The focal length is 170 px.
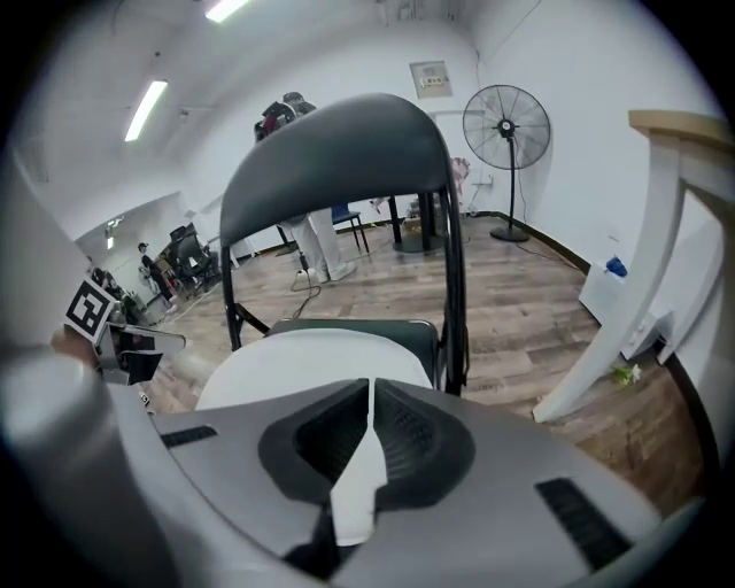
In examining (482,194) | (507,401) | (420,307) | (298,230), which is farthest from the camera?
(482,194)

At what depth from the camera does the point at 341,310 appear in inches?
41.41

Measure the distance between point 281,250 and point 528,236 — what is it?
349.3cm

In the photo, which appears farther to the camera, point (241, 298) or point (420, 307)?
point (241, 298)

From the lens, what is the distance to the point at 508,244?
4.263 feet

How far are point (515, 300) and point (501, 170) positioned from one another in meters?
2.018

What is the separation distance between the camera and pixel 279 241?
302.6cm

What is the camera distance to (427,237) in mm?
1466

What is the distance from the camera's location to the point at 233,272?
2.670 metres

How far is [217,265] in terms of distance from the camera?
8.865 feet

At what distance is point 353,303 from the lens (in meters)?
1.081

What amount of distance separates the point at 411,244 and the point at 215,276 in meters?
3.522

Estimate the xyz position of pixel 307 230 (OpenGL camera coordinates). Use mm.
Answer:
(-469, 476, -1190)

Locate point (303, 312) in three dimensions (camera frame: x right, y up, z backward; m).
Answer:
(-0.453, -0.122, -1.121)

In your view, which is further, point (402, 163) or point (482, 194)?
point (482, 194)

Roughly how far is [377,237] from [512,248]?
4.895 feet

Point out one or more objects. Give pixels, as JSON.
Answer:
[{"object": "standing fan", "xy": [505, 129]}, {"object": "cushion", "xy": [306, 362]}]

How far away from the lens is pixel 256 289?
1.678 meters
